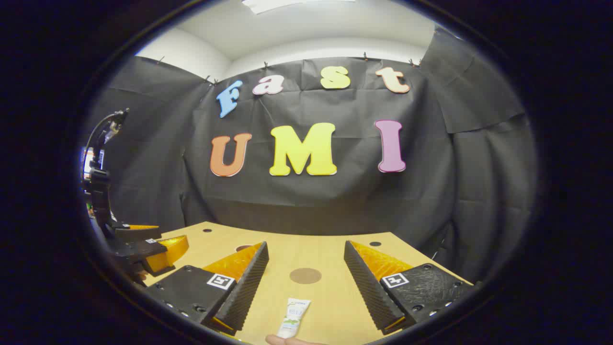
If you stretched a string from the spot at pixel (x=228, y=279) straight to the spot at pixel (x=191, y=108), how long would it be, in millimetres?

~1534 millimetres

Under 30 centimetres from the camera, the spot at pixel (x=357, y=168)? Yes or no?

No

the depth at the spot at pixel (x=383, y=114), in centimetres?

Somewhere near 73.2 centimetres.

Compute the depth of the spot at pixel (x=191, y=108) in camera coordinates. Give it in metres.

The camera is 0.930 metres from the spot at pixel (x=191, y=108).

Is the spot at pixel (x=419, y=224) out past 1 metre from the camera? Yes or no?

No

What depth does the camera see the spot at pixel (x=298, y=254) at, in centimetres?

Somewhere near 52.6 centimetres.

